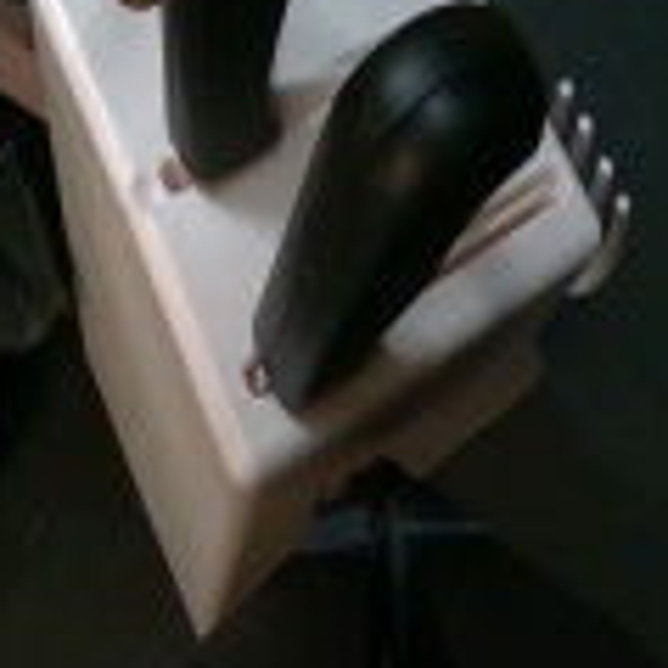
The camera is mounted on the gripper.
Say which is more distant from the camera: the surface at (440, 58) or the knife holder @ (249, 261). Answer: knife holder @ (249, 261)
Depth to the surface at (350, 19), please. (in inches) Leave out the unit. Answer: 5.2
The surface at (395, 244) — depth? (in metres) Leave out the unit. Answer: 0.080
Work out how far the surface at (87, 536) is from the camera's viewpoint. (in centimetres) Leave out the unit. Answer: 26.4
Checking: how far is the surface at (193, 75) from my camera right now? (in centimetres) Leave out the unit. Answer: 10.8
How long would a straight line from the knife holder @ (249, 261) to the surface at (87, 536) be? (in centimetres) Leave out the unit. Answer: 16.6
